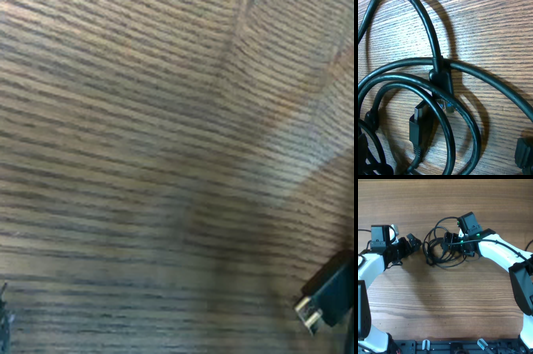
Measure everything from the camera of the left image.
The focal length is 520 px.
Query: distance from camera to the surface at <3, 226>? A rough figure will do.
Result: 12 centimeters.
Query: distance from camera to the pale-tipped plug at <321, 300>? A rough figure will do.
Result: 16 centimeters.
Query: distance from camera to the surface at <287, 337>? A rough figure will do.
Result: 16 centimeters.
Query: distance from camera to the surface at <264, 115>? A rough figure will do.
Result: 14 centimeters.
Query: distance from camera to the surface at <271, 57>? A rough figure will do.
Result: 14 centimeters.
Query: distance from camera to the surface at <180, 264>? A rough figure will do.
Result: 14 centimeters.
